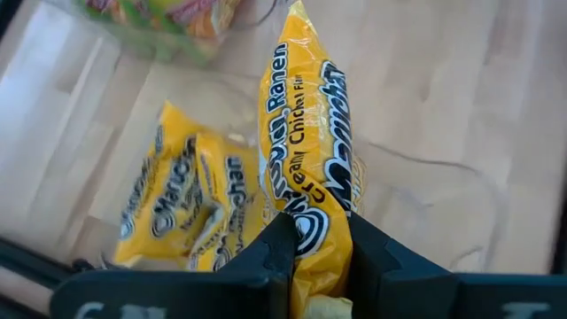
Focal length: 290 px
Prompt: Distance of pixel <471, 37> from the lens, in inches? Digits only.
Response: 12.5

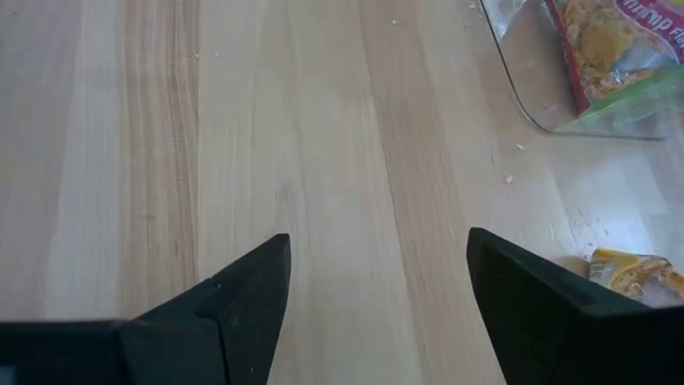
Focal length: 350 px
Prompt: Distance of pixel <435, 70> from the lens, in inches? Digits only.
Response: 8.9

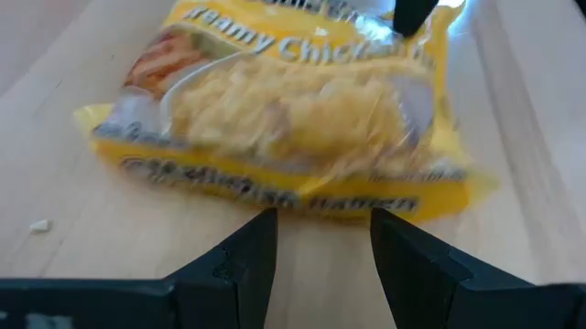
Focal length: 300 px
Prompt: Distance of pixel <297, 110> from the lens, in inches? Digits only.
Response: 3.8

